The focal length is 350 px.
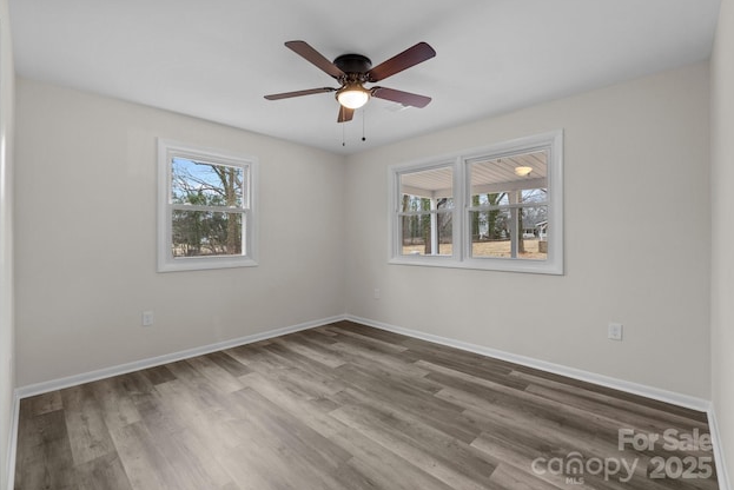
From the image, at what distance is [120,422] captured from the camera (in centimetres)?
233

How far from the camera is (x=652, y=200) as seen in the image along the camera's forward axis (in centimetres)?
272

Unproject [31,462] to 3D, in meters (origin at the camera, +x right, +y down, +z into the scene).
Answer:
(-1.89, 1.22, 1.92)

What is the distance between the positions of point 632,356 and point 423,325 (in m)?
2.04

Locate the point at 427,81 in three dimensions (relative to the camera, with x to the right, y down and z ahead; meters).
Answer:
(0.49, -1.32, 2.82)

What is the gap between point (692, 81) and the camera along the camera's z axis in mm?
2563

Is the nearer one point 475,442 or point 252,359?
point 475,442

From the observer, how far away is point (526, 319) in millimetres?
3398

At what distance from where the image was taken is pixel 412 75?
8.93 feet

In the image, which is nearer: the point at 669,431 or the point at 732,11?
the point at 732,11

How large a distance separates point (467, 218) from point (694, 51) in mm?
2150

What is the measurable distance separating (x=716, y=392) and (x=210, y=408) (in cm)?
338

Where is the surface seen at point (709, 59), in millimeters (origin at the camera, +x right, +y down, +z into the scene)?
(2410, -1304, 2470)

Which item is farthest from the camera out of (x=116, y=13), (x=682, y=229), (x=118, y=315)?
(x=118, y=315)

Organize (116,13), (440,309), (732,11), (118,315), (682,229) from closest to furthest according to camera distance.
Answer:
(732,11), (116,13), (682,229), (118,315), (440,309)

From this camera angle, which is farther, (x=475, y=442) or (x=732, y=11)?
(x=475, y=442)

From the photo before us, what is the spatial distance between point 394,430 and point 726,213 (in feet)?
7.25

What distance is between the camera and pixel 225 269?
3915 millimetres

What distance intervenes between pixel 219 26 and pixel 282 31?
37 centimetres

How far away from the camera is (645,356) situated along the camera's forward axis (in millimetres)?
2751

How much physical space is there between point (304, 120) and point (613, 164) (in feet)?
9.53

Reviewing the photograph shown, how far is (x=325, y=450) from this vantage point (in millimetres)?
2049

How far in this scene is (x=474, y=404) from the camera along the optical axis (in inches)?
102
